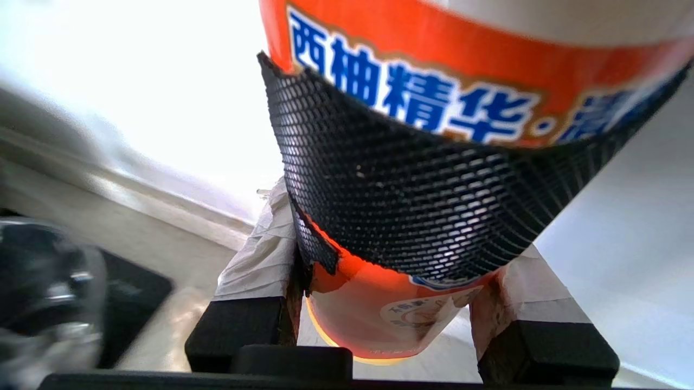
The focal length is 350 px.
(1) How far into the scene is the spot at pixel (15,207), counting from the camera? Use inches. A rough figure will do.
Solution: Looks like 16 in.
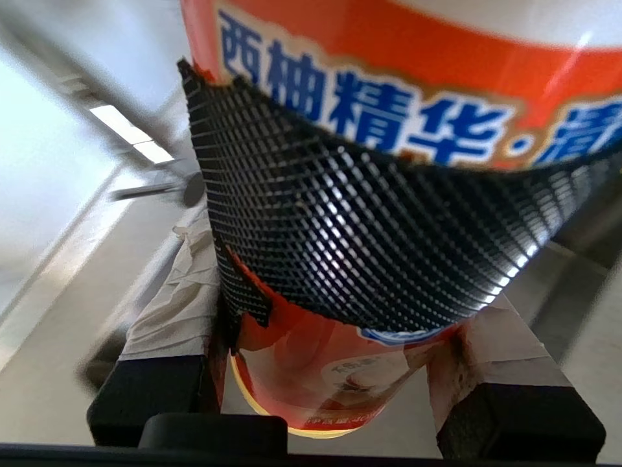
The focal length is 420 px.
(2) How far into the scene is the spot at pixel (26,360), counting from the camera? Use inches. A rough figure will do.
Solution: Looks like 20 in.
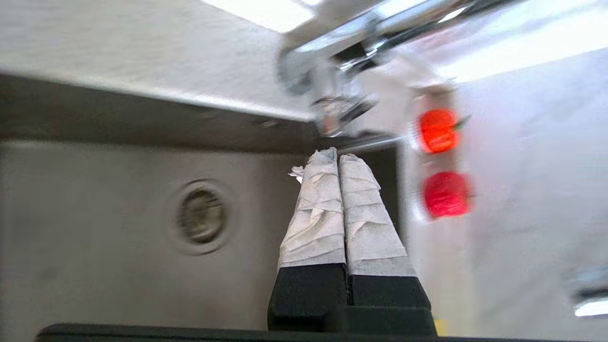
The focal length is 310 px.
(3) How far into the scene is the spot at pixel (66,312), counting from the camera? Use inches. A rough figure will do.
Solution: Looks like 14 in.
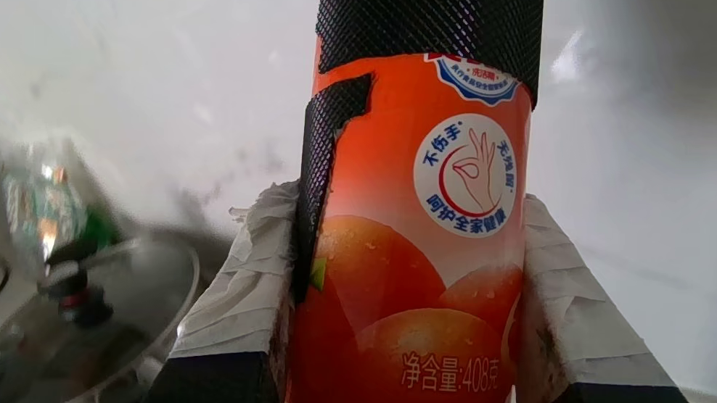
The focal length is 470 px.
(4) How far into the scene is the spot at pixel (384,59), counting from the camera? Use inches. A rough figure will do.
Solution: Looks like 4 in.
